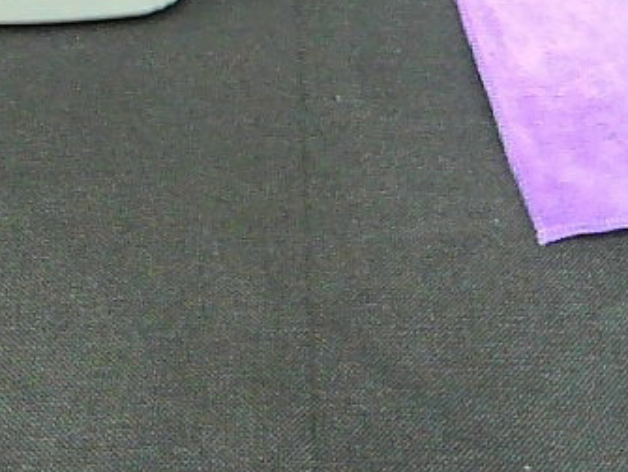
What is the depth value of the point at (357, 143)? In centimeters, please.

Roughly 40.8 cm.

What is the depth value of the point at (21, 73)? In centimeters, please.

Roughly 42.8 cm.

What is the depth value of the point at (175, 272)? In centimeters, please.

Roughly 36.6 cm.

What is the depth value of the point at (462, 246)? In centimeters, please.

Roughly 37.9 cm.

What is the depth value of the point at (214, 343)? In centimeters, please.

Roughly 34.9 cm.

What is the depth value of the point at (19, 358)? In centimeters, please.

Roughly 34.2 cm.

